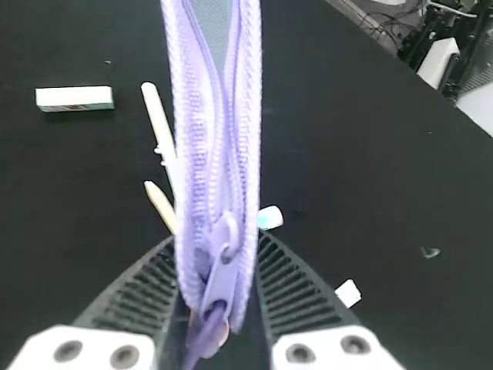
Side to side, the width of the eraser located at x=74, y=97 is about 2 cm.
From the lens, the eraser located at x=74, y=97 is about 32 cm away.
